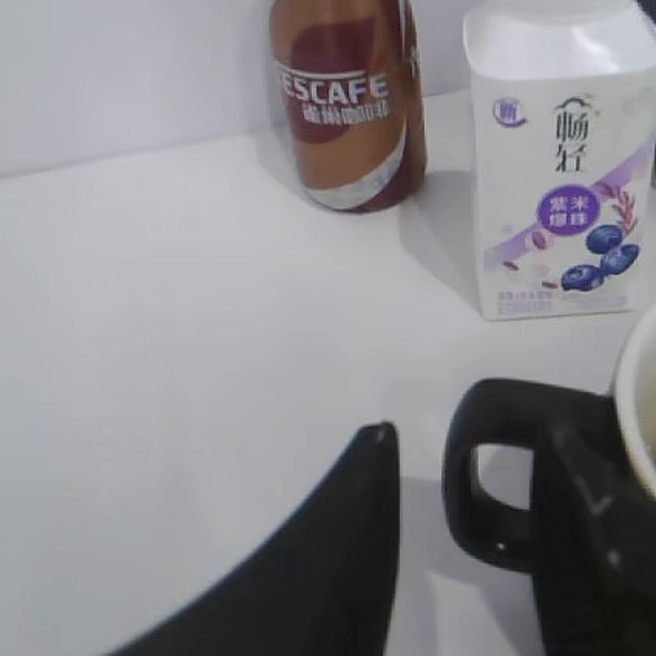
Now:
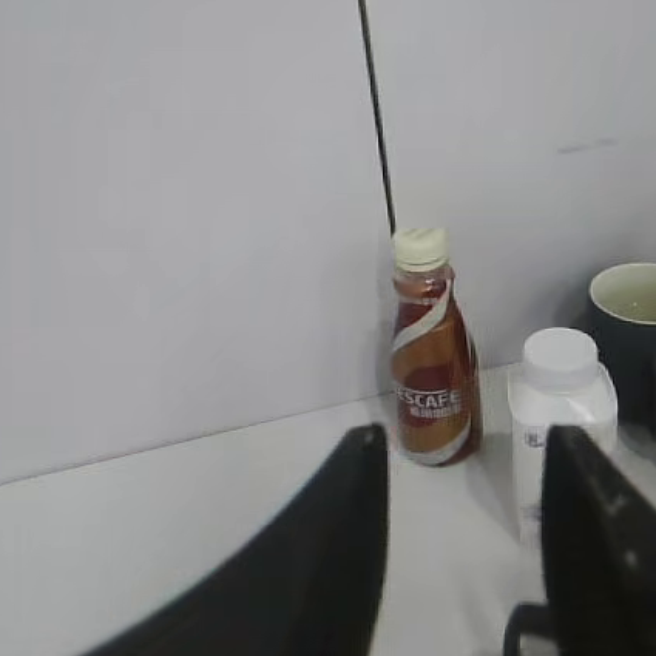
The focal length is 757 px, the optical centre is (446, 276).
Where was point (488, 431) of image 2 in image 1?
[435, 170]
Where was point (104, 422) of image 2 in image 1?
out of view
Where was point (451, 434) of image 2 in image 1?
[374, 157]
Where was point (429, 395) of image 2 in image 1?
[334, 82]
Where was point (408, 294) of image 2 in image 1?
out of view
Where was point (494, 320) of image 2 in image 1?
[448, 13]
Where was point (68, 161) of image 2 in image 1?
out of view
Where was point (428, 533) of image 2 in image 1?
[334, 302]
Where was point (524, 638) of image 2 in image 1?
[484, 452]
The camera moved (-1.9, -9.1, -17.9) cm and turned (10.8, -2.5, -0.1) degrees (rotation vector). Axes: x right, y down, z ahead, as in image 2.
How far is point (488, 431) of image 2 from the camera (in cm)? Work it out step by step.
In image 1: (435, 170)
Lens distortion: small
With the camera's turn undone = (435, 170) rotated by (-10.8, 2.5, 0.1) degrees = (468, 313)
Disparity in y = 313 - 431 = -118 px
Pixels from centre = 313 - 276 = 37 px
Depth = (focal length × move down - pixels from centre × move ahead) / disparity = (757 × (-9.1) - 37 × (-17.9)) / (-118) = (-6888.7 - (-662.3)) / (-118) = -6226.4 / (-118) = 52.8 cm
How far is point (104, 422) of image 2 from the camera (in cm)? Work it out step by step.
In image 1: out of view, so can't triangulate
Estimated depth ≈ 51.9 cm
